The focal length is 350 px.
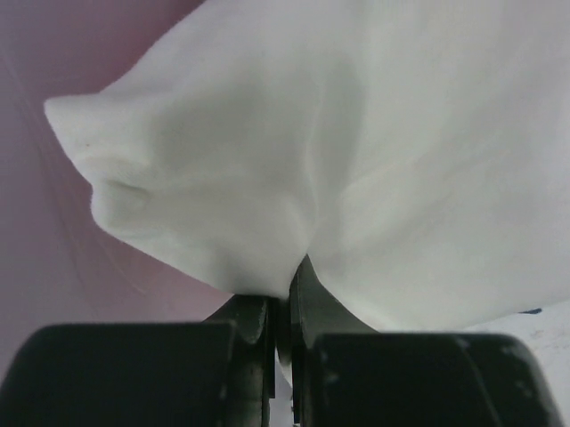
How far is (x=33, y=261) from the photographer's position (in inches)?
5.46

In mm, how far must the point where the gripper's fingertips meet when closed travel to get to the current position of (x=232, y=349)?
111

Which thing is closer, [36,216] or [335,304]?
[335,304]

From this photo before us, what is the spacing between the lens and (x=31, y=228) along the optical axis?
13.8 cm

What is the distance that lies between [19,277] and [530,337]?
1.188 ft

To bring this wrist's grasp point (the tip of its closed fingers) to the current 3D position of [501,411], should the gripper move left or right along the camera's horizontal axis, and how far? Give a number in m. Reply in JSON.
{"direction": "right", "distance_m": 0.020}

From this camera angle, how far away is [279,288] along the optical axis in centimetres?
10.1

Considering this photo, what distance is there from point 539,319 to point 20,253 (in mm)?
358

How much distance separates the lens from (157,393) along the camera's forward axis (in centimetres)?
3.0

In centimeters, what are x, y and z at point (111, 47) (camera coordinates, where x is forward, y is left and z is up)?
(16.6, 8.5, 8.0)

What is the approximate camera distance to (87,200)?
16.0cm

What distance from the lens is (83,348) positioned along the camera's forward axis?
0.108 feet

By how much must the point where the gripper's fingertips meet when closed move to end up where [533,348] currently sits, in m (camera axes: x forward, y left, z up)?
(0.151, -0.213, -0.098)

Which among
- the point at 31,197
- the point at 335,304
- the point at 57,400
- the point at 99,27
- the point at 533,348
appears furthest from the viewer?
the point at 533,348

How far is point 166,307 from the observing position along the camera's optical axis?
0.681ft

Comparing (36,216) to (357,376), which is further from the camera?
(36,216)

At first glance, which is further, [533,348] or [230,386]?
[533,348]

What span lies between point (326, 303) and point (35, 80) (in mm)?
142

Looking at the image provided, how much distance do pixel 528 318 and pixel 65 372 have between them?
0.352 meters

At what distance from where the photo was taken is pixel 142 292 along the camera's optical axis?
190 millimetres

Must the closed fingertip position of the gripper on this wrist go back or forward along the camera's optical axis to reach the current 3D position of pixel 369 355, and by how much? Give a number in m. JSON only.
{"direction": "back", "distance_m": 0.117}

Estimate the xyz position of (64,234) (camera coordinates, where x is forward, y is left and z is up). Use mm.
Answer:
(150, 98, -9)

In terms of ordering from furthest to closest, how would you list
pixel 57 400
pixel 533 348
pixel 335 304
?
pixel 533 348 > pixel 335 304 > pixel 57 400

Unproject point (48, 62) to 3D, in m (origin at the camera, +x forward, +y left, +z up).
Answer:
(0.142, 0.099, 0.062)

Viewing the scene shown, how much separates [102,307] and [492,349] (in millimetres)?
177

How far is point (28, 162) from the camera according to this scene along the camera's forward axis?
0.136 metres

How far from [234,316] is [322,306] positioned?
2.2cm
